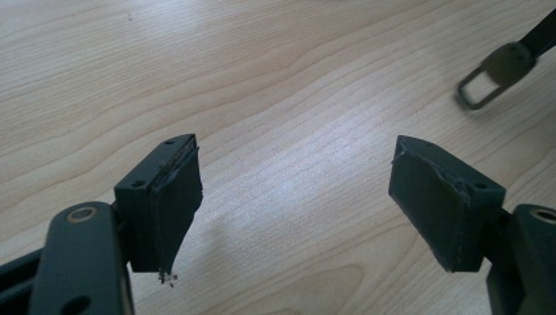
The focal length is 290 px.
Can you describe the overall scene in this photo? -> A robot gripper with two dark, blocky fingers is held open over a pale wood-grain surface. The space between the fingers is empty. Near the upper right, a dark strap-like item with a loop at its end reaches into view.
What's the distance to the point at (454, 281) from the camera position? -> around 14 cm
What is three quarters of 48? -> Three quarters of 48 is 36.
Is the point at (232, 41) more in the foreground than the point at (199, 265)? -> no
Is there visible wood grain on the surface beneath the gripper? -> Yes, the surface shows a wood-grain pattern.
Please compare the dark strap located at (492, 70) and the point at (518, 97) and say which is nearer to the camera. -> the dark strap located at (492, 70)
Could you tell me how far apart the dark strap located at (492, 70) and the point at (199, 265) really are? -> around 19 cm
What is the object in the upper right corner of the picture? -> It is a dark strap-like item with a rounded fitting and an open loop at its end.
